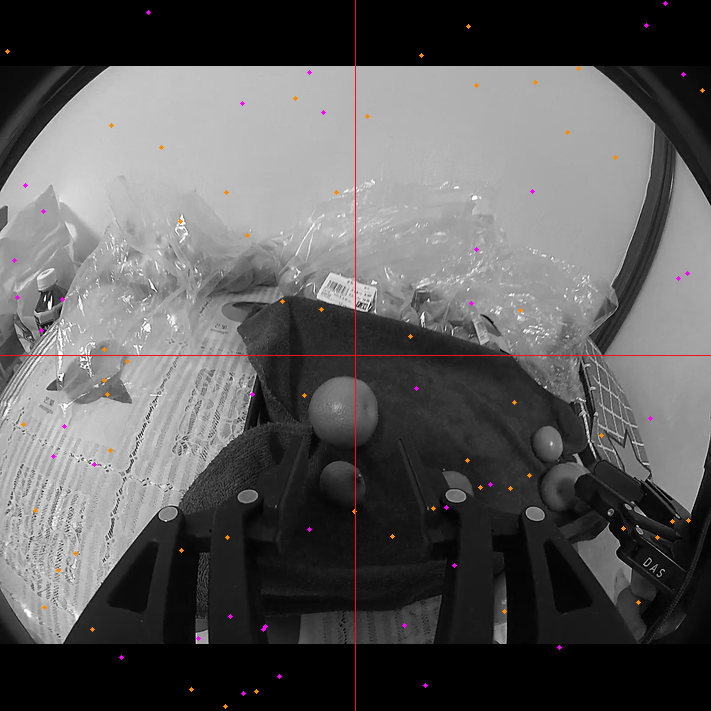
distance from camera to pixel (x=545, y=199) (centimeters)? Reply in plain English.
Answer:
Its depth is about 30.8 cm.
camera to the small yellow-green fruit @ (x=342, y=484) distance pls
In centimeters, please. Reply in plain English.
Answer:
12.8 cm.
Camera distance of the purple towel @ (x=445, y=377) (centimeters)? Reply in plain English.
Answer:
Approximately 26.2 cm.
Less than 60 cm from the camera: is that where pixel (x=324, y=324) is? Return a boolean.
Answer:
True
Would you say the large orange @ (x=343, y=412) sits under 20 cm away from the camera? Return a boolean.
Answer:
True
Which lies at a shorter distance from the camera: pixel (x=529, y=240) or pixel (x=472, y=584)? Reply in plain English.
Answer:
Pixel (x=472, y=584) is closest.
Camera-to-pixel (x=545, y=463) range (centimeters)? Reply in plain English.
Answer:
I'd estimate 20.9 cm.
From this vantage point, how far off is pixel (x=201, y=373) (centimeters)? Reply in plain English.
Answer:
Roughly 18.1 cm from the viewpoint.
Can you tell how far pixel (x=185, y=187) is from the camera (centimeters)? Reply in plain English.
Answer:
26.7 cm, roughly.
